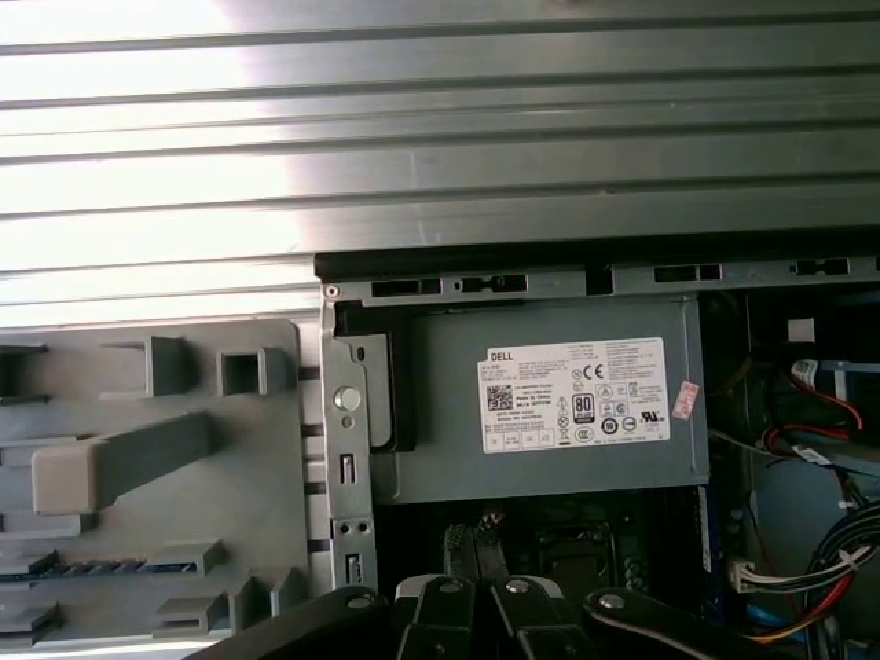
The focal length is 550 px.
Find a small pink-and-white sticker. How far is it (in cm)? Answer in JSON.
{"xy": [685, 402], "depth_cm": 22.3}
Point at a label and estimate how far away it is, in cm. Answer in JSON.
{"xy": [585, 392], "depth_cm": 22.3}
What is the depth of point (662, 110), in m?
0.388
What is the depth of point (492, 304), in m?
0.219
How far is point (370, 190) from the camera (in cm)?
38.1
